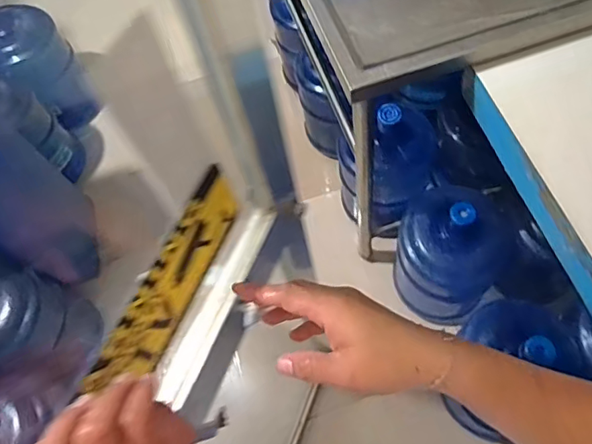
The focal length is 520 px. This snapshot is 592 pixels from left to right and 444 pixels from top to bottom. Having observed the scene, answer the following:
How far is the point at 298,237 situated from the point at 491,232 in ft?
2.240

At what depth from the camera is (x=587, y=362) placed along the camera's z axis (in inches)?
42.05

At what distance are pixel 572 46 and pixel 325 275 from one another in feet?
3.194

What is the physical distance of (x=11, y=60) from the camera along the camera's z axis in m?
1.611

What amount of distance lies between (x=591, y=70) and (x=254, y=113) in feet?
2.069

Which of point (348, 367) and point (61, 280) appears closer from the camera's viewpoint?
point (348, 367)

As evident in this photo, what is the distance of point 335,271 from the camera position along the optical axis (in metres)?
1.583

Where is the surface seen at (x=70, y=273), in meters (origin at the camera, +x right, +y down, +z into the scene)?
(-0.540, 0.116, 1.370)

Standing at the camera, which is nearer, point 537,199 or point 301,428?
point 537,199

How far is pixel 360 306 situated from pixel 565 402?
0.551 feet

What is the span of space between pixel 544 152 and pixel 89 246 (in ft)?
3.730

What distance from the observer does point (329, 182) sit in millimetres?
1925

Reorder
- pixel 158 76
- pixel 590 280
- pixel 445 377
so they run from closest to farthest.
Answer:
1. pixel 158 76
2. pixel 445 377
3. pixel 590 280

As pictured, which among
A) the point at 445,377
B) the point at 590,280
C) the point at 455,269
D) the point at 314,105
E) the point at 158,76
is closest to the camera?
the point at 158,76

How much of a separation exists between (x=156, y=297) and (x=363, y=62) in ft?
1.700

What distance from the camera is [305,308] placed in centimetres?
39.3

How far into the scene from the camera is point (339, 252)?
1.593 meters

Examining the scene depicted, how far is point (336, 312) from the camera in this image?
385 millimetres

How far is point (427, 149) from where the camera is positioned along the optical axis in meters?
1.320

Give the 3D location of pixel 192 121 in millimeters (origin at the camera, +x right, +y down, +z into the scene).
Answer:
(-67, -67, 346)

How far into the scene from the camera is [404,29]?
2.592 feet

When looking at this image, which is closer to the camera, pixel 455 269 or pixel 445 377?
pixel 445 377

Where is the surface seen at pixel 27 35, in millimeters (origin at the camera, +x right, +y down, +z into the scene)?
(-808, -573, 1626)
